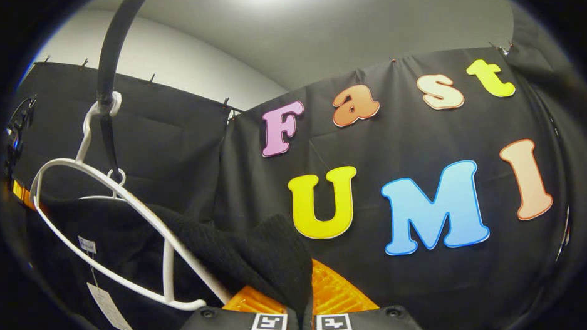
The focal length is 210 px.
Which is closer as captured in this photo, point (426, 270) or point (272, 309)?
point (272, 309)

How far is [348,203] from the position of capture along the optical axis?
685mm

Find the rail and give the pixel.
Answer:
(117,36)

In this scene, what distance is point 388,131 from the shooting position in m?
0.712

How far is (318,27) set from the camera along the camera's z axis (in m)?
1.658

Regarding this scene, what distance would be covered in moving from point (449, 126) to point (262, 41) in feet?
7.425

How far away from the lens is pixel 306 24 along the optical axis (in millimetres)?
1642

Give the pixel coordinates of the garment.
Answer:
[249,254]

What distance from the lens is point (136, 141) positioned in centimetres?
95.9

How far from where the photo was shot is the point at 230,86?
2193 millimetres

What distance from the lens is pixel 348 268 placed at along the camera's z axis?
57.5 centimetres

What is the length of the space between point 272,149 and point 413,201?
732 millimetres

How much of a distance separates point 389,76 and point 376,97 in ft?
0.596

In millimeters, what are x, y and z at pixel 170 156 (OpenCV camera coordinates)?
(-773, -65, 1096)

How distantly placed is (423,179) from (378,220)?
0.218 metres

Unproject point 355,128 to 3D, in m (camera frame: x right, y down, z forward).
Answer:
(0.261, -0.179, 0.810)

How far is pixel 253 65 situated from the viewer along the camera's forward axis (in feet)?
7.916

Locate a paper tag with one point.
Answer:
[111,317]

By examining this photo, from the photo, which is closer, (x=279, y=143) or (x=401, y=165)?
(x=401, y=165)

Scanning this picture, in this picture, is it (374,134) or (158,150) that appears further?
(158,150)
